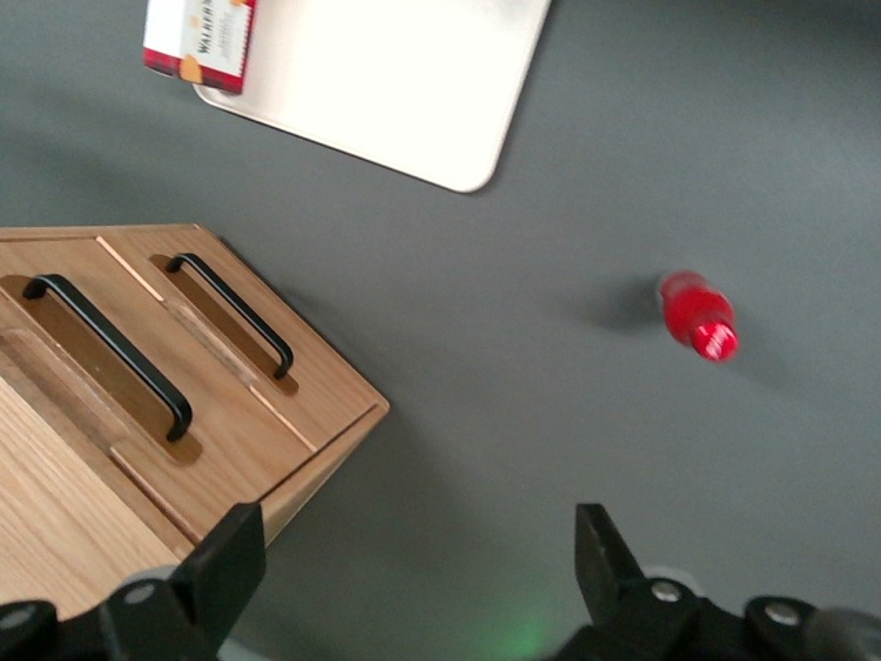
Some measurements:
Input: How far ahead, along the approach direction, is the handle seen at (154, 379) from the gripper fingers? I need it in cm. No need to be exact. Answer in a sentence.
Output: It's 24 centimeters.
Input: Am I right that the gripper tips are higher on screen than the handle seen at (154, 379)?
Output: No.
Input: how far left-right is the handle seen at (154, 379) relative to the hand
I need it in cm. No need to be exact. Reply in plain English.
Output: 21 centimeters left to line up with the handle seen at (154, 379).
